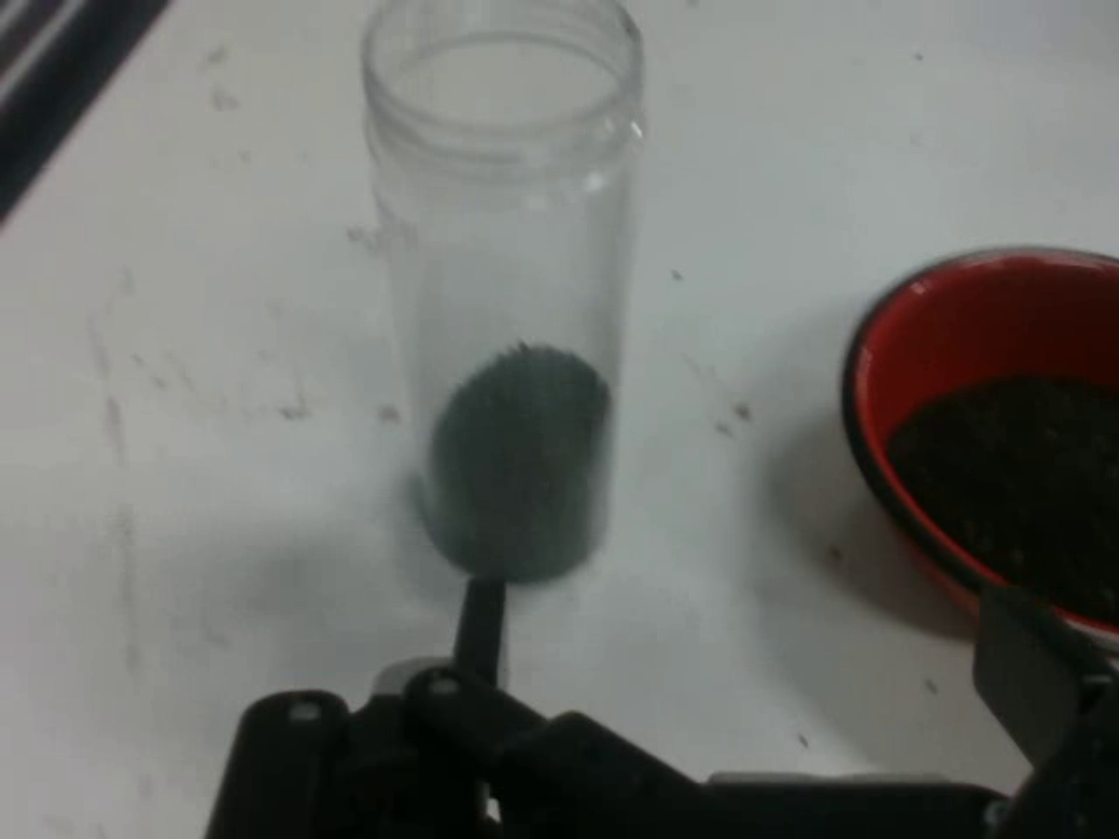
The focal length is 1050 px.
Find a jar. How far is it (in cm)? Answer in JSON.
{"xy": [509, 298], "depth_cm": 24.4}
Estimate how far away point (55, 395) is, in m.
0.394
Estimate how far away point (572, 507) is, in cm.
32.3
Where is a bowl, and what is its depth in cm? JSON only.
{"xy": [997, 439], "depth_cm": 35.3}
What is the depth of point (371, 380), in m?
0.400
